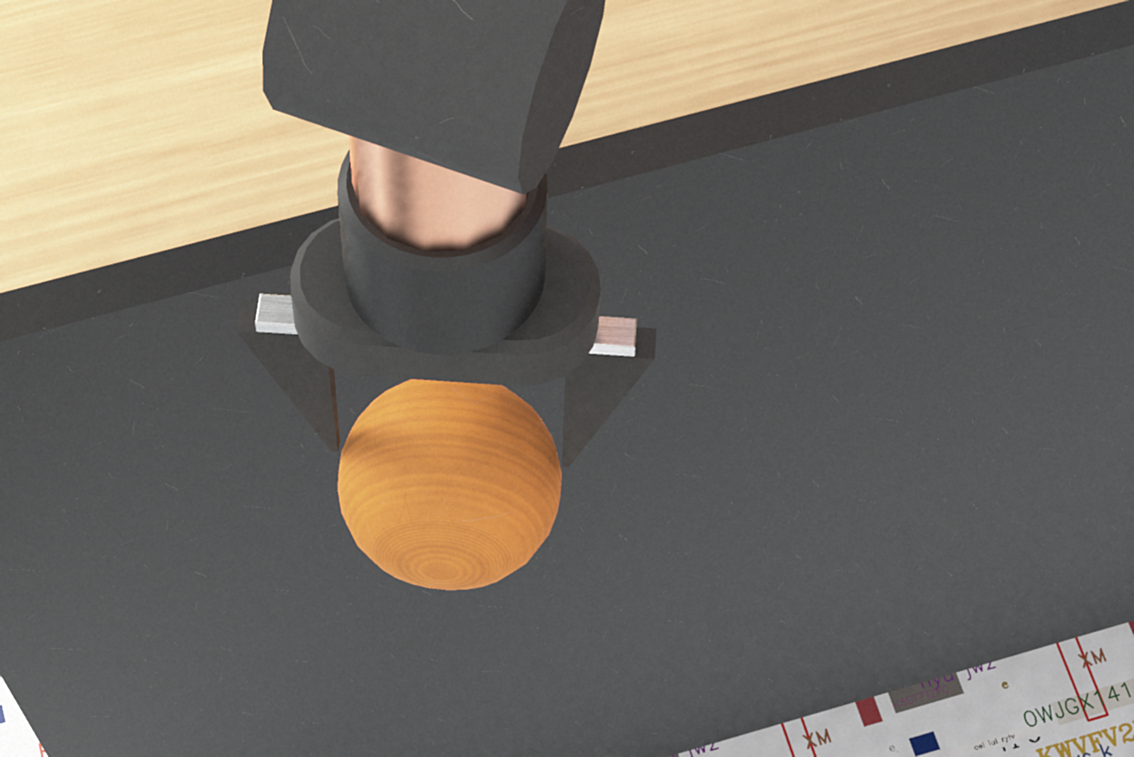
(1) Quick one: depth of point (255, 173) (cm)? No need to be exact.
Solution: 118
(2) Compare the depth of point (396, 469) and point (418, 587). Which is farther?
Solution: point (418, 587)
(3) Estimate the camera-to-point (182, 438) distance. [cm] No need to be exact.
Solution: 109
